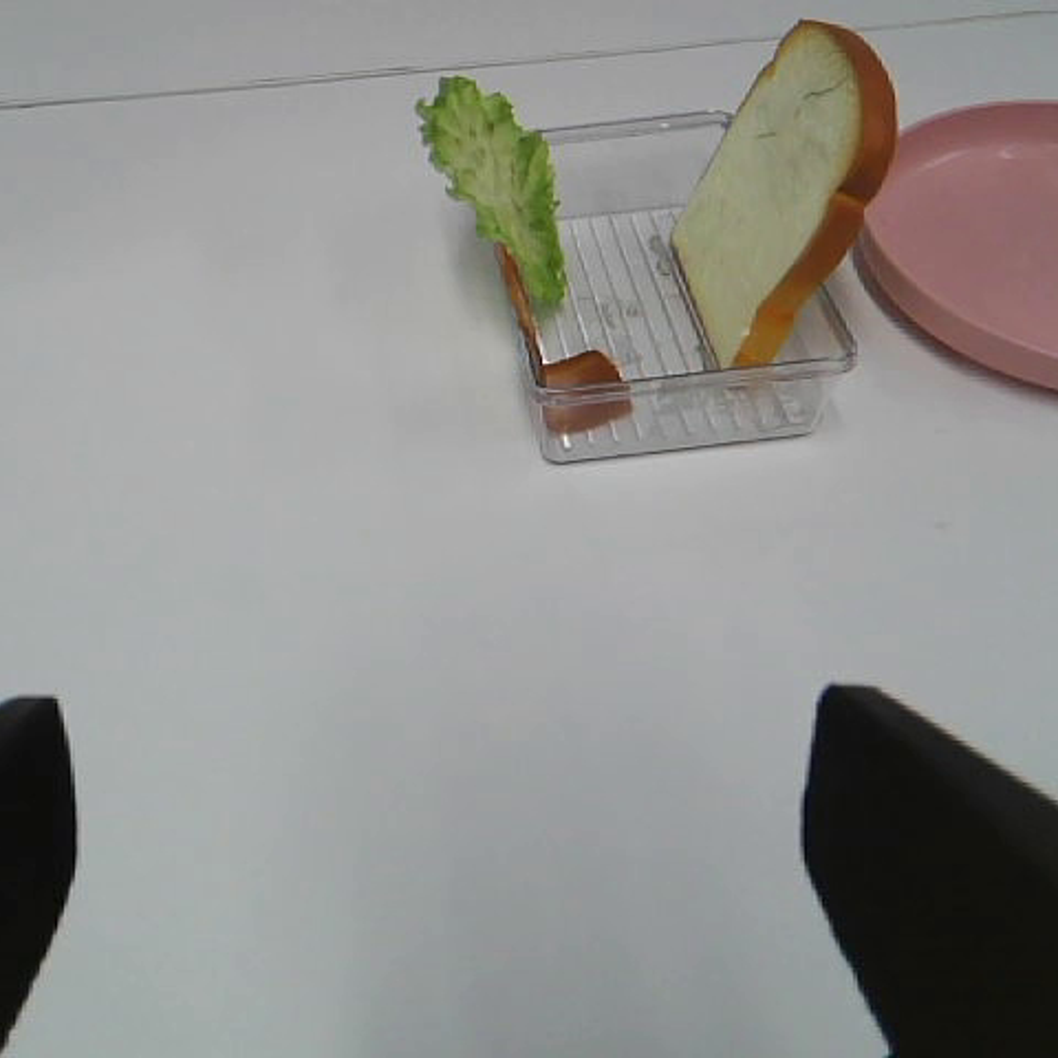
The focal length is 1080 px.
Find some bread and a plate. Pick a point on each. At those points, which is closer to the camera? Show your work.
Bread: pixel (772, 219), depth ≈ 47.1 cm
Plate: pixel (1006, 219), depth ≈ 56.4 cm
Comparison: 47.1 < 56.4
Answer: bread
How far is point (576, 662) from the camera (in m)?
0.410
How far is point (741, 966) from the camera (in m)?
0.337
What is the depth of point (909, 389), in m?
0.498
